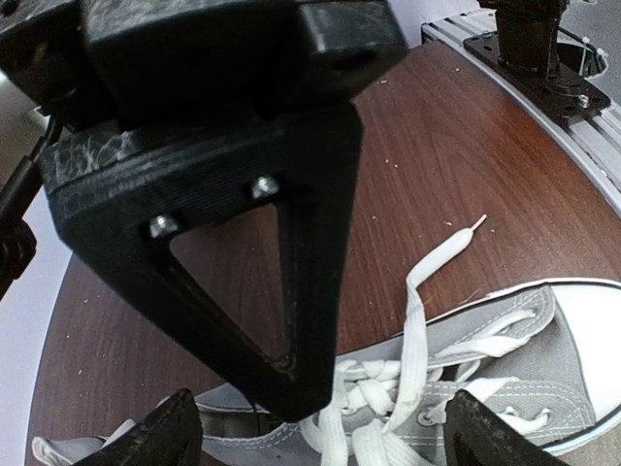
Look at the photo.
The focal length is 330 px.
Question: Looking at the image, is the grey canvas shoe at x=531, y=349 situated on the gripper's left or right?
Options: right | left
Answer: right

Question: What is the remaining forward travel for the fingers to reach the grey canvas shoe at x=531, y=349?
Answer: 2.1 cm

